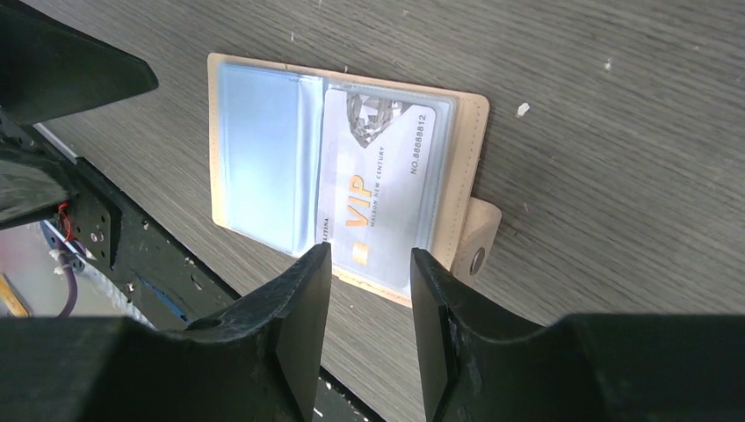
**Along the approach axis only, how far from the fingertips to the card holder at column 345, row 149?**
Looks like 5.4 cm.

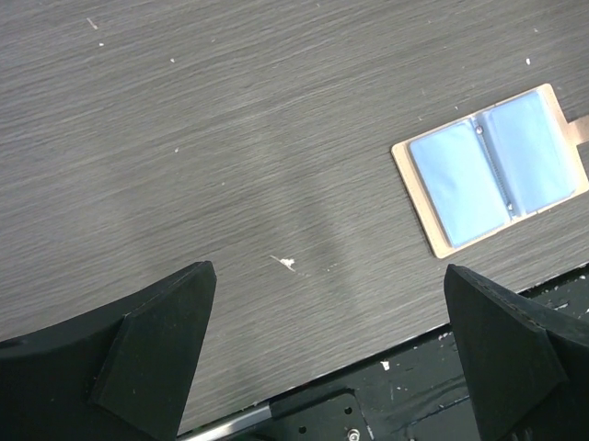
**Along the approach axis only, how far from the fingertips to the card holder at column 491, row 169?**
Looks like 16.9 cm.

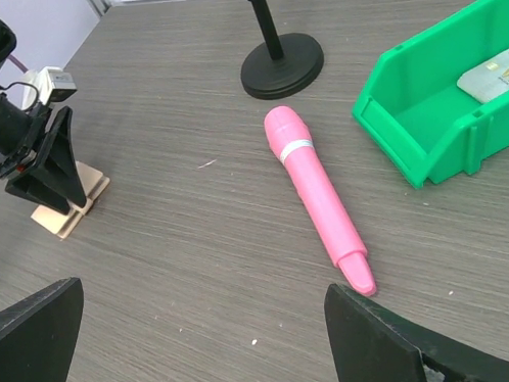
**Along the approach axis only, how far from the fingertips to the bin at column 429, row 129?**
Looks like 29.1 cm.

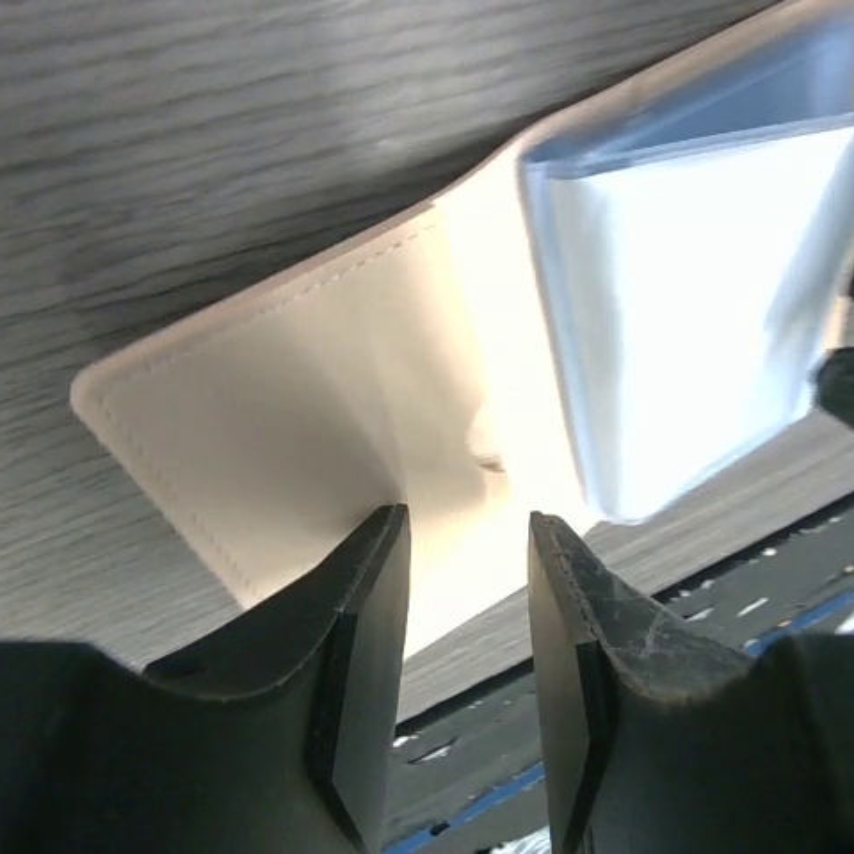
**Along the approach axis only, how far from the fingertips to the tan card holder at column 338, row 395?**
Looks like 0.9 cm.

